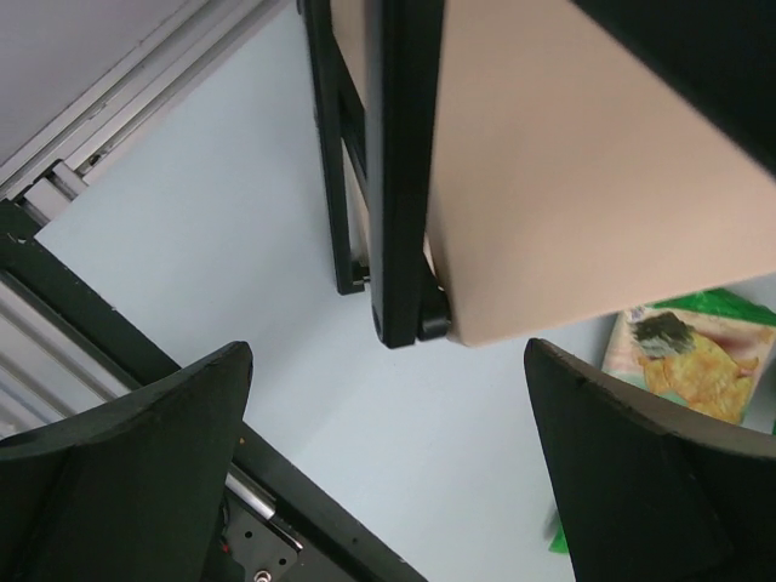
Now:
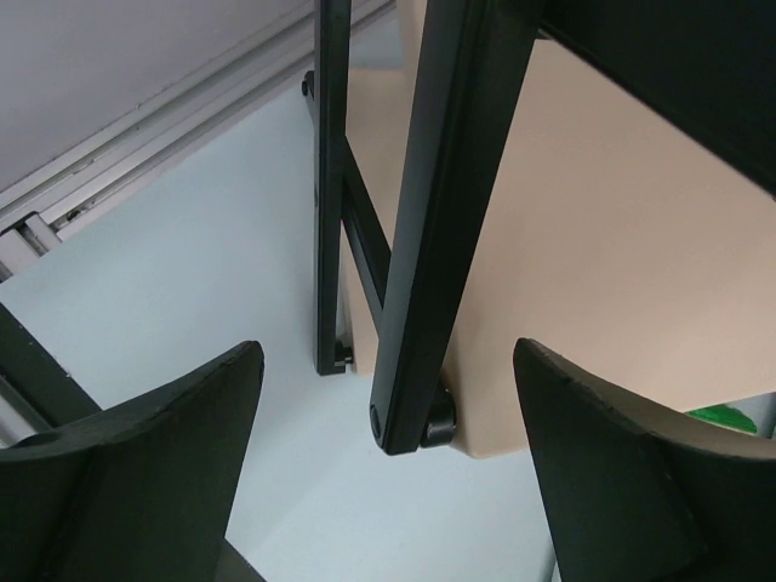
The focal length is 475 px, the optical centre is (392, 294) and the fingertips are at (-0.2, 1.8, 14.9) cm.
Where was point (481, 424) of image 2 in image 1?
[470, 317]
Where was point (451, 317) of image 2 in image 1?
[422, 222]
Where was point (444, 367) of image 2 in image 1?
[434, 268]
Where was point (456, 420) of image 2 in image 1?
[450, 316]
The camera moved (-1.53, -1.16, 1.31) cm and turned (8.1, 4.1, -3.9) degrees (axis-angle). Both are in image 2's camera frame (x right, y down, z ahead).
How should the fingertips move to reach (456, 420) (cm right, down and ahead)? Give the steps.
Match in image 1: (450, 316)
Lens distortion: small
Without the rotation = (450, 316) rotated by (-8.1, -4.1, 3.9) degrees = (412, 387)
Parallax in x = 412 - 456 = -44 px
Pixels from centre = 412 - 392 = 20 px
Depth = (focal length * move right - pixels from centre * move ahead) / parallax = (475 * (-1.53) - 20 * 1.31) / (-44) = (-726.75 - 26.2) / (-44) = -752.95 / (-44) = 17.1 cm
Right of the camera = (x - centre x) * depth / focal length = (456 - 392) * 17.1 / 475 = 2.3 cm
Down from the camera = (y - centre y) * depth / focal length = (420 - 294) * 17.1 / 475 = 4.5 cm
Offset = (right, down, depth) - fingertips = (2.3, 4.5, 17.1) - (-0.2, 1.8, 14.9) = (2.5, 2.7, 2.2) cm
Between the fingers? no
